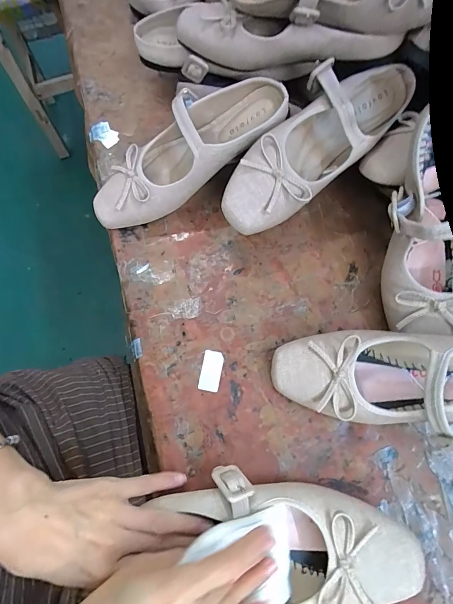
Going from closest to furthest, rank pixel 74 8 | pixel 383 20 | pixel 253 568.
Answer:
pixel 253 568, pixel 383 20, pixel 74 8

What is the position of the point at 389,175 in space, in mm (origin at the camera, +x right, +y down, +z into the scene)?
(158, -123, 339)

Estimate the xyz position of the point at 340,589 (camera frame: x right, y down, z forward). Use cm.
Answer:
(8.8, 22.2, 27.0)

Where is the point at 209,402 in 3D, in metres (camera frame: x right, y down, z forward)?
(-0.017, 0.102, 0.352)

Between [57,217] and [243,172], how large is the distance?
3.847 ft

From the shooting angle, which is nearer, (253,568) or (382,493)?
(253,568)

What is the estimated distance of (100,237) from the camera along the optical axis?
126.1 cm

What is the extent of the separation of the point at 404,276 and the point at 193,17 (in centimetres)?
36.3

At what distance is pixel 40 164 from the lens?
1.392 meters

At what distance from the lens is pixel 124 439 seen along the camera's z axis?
0.407 m

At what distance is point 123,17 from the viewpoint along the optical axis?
1.808 ft

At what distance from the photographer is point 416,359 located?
0.331 metres

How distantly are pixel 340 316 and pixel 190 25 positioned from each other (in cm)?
36.5

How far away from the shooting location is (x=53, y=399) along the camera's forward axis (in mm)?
406

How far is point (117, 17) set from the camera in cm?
55.5

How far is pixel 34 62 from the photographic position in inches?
51.16

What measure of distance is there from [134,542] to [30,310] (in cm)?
121.0

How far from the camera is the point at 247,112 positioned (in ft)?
1.259

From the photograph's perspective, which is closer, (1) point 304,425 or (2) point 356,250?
(1) point 304,425

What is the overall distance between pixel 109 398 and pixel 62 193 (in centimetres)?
117.1

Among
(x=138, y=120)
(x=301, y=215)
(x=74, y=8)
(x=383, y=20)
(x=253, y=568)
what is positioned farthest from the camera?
(x=74, y=8)

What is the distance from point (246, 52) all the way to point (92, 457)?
1.566 feet

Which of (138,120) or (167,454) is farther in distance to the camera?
(138,120)
